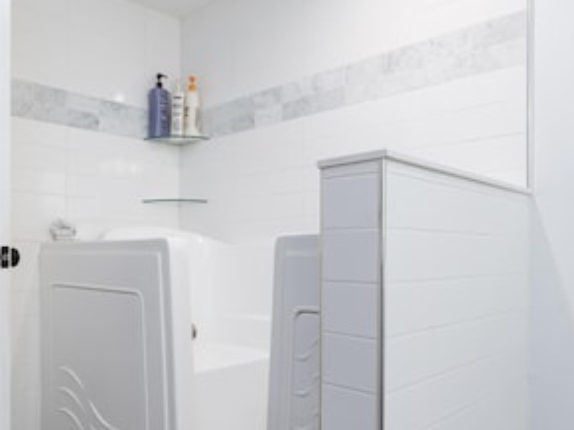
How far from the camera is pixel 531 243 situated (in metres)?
1.54

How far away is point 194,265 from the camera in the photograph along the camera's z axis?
2.12 metres

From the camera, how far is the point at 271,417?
114 centimetres

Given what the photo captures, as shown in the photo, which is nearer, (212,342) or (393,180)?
(393,180)

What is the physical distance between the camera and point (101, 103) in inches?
88.7

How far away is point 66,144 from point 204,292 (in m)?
0.83

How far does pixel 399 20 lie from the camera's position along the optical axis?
1.81 m

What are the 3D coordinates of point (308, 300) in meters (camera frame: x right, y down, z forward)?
(0.04, 0.18, 1.09)

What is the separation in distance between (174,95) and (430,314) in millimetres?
1703

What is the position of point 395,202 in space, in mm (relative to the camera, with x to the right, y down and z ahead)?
(182, -19, 966)

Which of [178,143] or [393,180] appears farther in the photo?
[178,143]

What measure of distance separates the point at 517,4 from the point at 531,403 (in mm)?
1089

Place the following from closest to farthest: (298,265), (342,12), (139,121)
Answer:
(298,265), (342,12), (139,121)

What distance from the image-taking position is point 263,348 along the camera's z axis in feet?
6.26

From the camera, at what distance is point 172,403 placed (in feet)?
4.55

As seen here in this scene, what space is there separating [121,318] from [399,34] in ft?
4.13

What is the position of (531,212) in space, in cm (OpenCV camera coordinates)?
(65, 0, 155)

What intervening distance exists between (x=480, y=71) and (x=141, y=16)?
60.7 inches

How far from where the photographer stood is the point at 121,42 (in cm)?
236

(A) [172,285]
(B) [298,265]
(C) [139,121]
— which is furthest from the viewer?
(C) [139,121]

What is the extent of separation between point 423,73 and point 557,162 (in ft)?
1.57

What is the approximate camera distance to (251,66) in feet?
7.40

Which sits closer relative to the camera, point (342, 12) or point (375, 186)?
point (375, 186)
